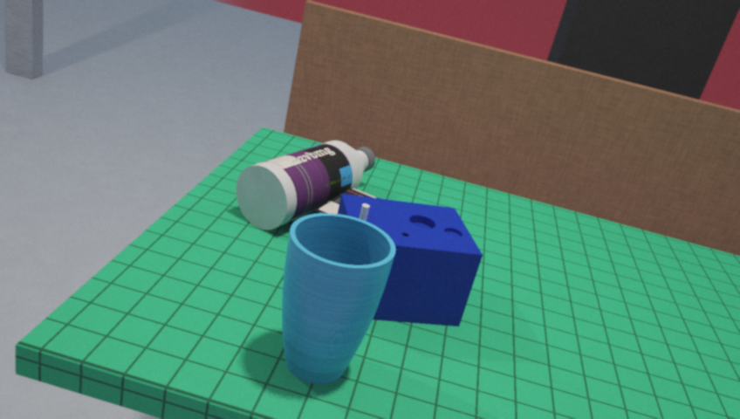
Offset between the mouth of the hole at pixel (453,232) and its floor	4 millimeters
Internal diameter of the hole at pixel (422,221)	25 millimeters
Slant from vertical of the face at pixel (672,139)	0°
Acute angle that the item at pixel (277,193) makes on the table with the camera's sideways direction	57°
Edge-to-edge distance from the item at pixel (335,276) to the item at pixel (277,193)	153 millimeters
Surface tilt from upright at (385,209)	90°
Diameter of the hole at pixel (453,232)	17 millimeters
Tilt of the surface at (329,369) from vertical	14°
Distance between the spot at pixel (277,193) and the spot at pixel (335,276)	238 millimeters
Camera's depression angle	25°
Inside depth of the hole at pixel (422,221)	8 millimeters
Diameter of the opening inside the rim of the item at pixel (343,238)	68 millimeters
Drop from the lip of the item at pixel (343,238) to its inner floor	106 millimeters
